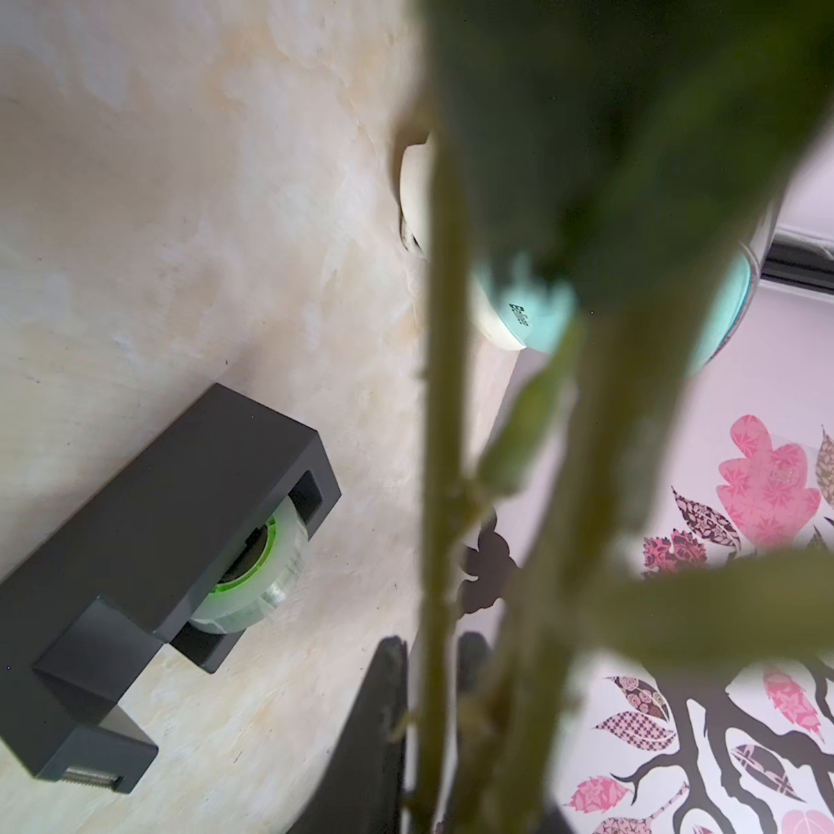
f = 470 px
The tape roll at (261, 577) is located 8.5 centimetres from the end effector's fingertips.
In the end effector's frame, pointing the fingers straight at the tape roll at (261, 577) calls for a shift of 5.6 centimetres left and 3.4 centimetres down.
